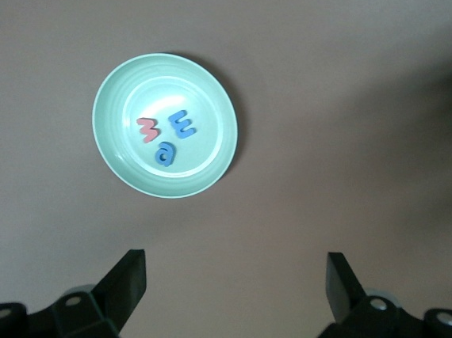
the green plate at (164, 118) from gripper fingertips (cm)	31.2
